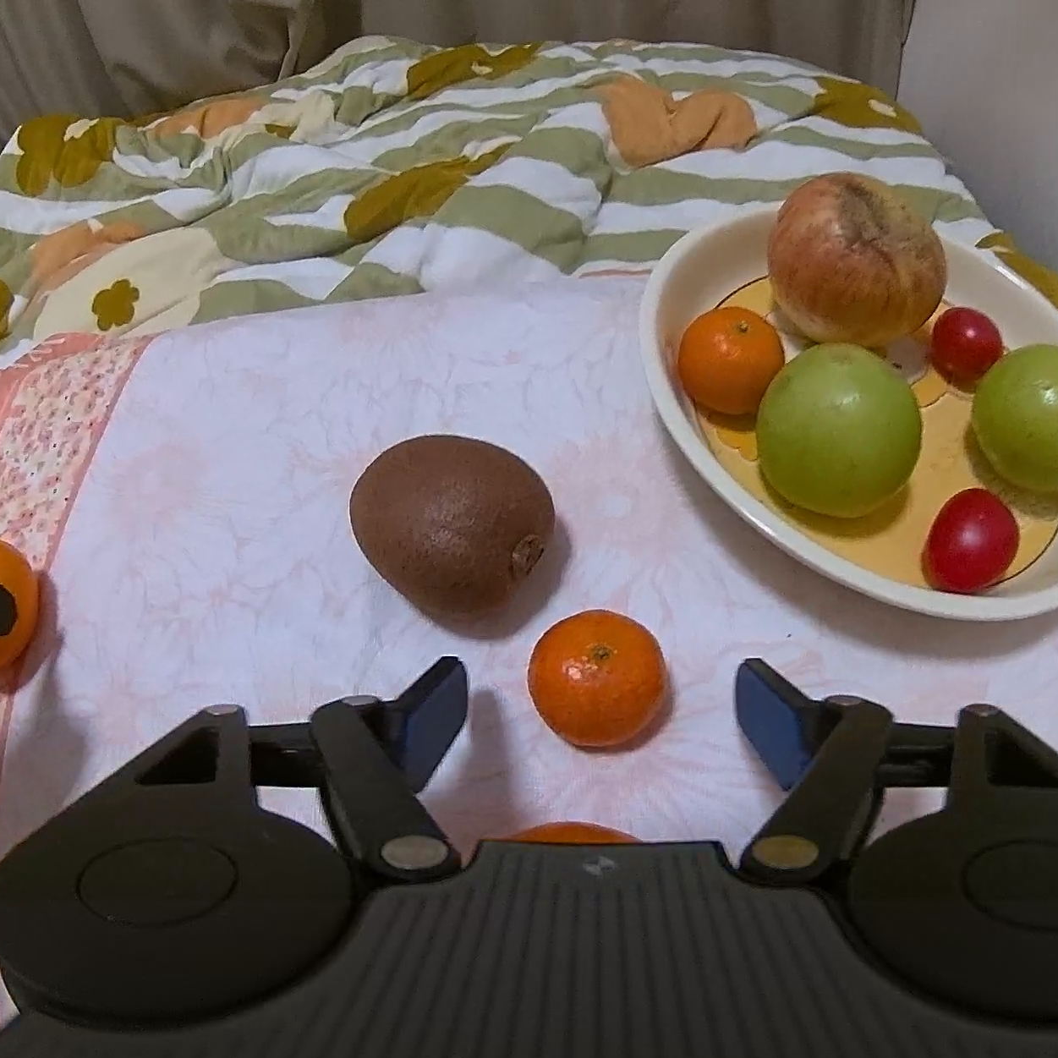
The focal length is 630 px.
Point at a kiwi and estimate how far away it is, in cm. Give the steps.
Location: (454, 521)
Edge pixels: (393, 587), (506, 450)
Span in the image = sqrt((506 - 393)^2 + (587 - 450)^2) = 178 px
Real span: about 5.1 cm
Distance from the camera = focal length * real span / span in the image = 630 * 5.1 / 178 = 18.1 cm
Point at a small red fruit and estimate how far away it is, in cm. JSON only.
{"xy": [971, 547], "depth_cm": 16.8}
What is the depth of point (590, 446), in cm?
22.0
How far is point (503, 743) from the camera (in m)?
0.17
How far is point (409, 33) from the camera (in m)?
0.96
